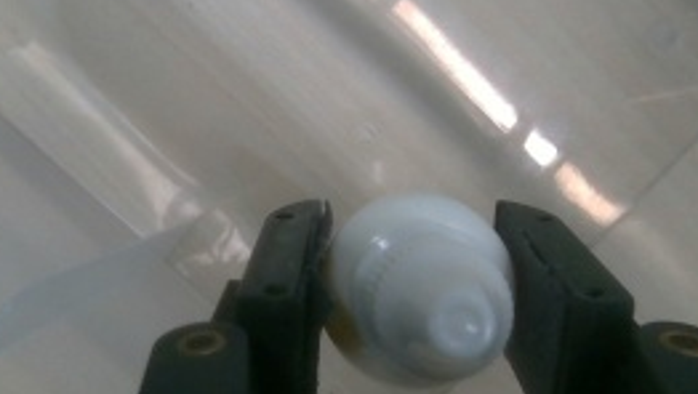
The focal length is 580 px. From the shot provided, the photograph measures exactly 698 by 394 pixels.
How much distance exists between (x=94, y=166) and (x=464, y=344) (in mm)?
139

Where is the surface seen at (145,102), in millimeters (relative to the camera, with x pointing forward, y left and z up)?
(172, 60, 28)

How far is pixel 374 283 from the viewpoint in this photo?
80mm

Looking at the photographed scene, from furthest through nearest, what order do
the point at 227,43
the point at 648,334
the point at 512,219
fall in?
the point at 227,43 > the point at 512,219 > the point at 648,334

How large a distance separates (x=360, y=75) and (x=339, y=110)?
1.2 centimetres

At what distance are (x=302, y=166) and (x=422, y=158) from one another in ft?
0.12

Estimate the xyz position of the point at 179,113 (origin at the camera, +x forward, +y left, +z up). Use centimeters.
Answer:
(17.2, 5.0, 2.5)

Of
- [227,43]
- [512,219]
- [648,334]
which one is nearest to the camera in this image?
[648,334]

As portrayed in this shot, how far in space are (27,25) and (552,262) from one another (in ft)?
0.53

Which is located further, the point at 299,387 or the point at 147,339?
the point at 147,339

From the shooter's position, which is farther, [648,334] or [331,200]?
[331,200]

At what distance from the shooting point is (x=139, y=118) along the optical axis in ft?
0.57

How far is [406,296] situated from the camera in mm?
76

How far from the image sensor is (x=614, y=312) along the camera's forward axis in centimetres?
7.3

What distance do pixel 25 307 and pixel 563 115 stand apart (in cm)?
17.4

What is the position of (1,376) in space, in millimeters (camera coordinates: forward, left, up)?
(181, 109, -57)

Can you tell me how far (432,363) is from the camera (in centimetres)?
7.4

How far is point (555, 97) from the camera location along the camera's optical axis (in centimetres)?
17.1

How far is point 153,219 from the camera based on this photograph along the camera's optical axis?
17.6 cm

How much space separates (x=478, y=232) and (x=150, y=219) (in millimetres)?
118

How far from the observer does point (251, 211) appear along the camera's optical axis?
0.17 meters

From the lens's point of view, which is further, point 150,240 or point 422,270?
point 150,240

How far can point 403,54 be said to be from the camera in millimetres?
170
